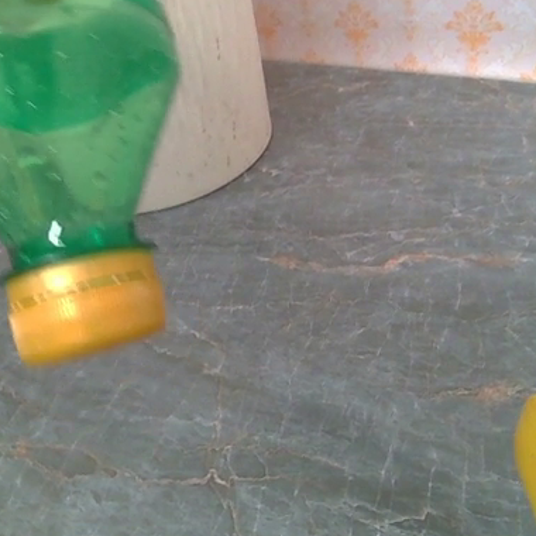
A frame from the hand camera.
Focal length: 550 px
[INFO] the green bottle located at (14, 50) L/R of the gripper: left
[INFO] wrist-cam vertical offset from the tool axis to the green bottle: 6 centimetres up
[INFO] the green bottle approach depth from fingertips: 3 centimetres
